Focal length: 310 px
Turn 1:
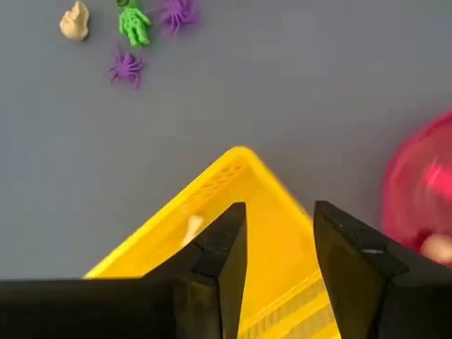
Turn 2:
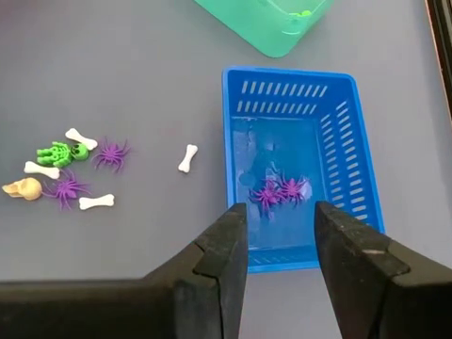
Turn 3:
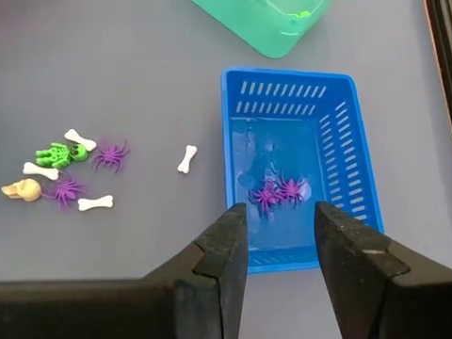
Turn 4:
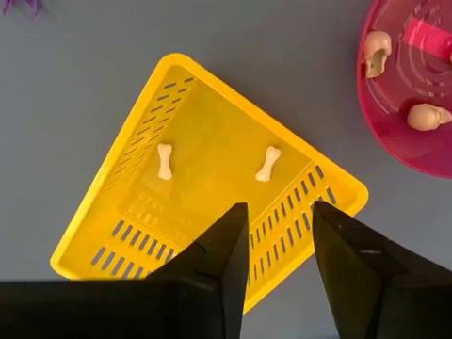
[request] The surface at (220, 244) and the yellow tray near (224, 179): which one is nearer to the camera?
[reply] the surface at (220, 244)
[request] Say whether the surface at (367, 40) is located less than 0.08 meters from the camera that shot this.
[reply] no
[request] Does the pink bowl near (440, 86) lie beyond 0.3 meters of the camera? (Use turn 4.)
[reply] no
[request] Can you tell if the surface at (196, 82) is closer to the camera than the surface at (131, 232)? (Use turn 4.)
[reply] yes
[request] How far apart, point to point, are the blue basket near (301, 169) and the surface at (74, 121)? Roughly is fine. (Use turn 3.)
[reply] roughly 0.20 meters
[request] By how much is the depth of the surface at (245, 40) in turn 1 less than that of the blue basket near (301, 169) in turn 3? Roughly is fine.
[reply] 0.08 meters
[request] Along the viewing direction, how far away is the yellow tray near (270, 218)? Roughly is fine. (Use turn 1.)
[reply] roughly 0.21 meters
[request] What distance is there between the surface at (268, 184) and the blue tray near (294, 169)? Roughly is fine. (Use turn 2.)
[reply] roughly 0.03 meters
